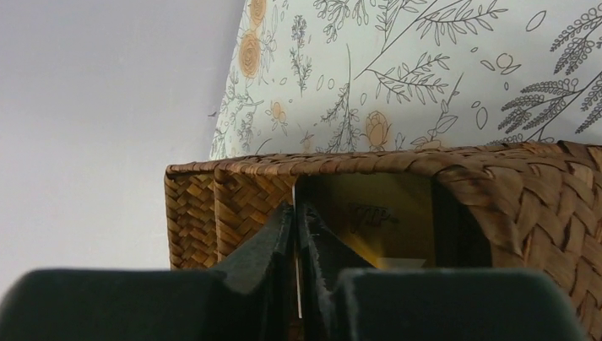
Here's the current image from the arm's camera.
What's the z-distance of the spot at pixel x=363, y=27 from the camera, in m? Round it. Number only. 0.20
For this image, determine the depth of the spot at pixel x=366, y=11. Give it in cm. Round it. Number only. 20
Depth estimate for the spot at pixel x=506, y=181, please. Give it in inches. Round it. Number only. 3
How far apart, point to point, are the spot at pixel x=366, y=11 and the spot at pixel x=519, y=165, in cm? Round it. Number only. 14
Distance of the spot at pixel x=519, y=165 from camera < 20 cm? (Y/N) Y
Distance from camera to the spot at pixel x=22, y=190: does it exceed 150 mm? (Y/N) Y
